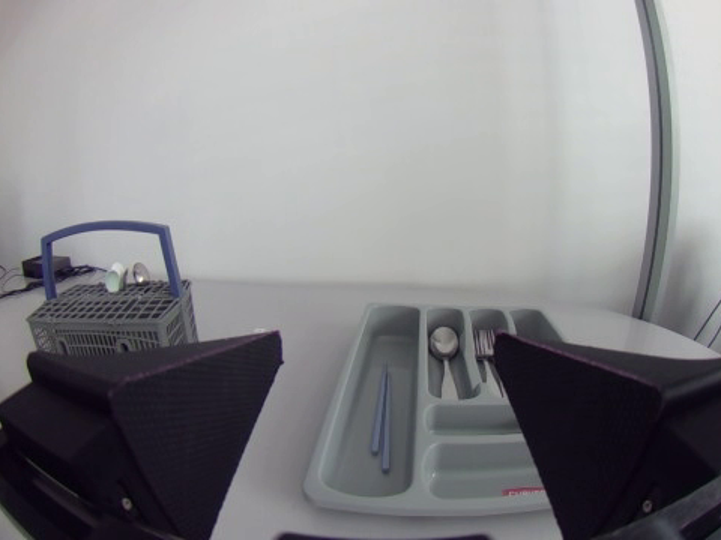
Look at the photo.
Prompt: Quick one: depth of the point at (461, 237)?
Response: The depth is 78.0 cm.

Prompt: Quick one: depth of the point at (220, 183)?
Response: The depth is 80.4 cm.

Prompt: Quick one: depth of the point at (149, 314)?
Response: The depth is 31.9 cm.

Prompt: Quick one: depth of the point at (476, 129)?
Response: The depth is 70.8 cm.

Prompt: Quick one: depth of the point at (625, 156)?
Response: The depth is 66.9 cm.

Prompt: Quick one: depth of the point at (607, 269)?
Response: The depth is 75.7 cm.

